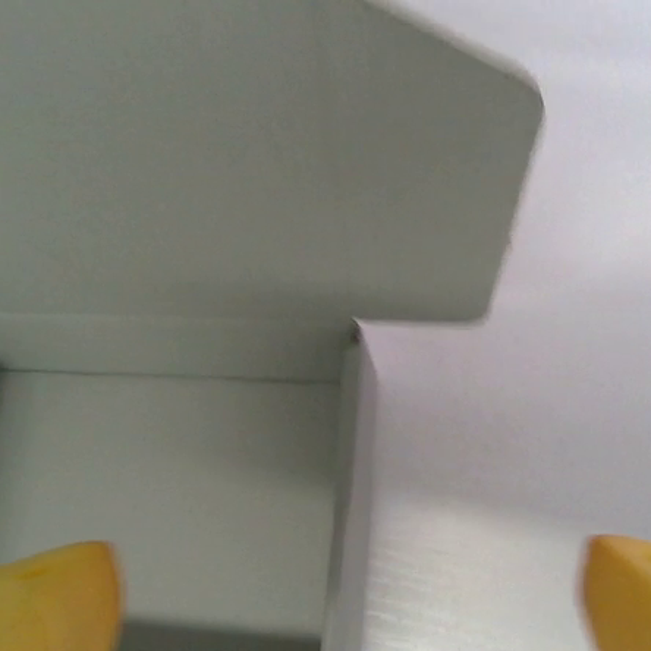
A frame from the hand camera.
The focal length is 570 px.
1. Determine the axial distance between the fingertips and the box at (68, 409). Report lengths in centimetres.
11.0 cm
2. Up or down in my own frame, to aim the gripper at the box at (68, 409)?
down
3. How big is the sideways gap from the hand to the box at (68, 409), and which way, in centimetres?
left by 10.2 cm
